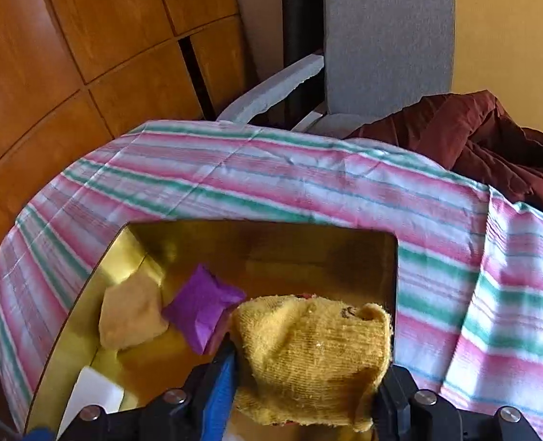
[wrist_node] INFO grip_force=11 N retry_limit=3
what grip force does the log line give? 11 N
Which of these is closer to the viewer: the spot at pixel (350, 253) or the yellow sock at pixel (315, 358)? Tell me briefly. The yellow sock at pixel (315, 358).
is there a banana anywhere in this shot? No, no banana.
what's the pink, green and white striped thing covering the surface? A striped cloth.
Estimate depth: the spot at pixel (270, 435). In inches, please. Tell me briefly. About 6.7 inches from the camera.
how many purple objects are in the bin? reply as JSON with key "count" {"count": 1}
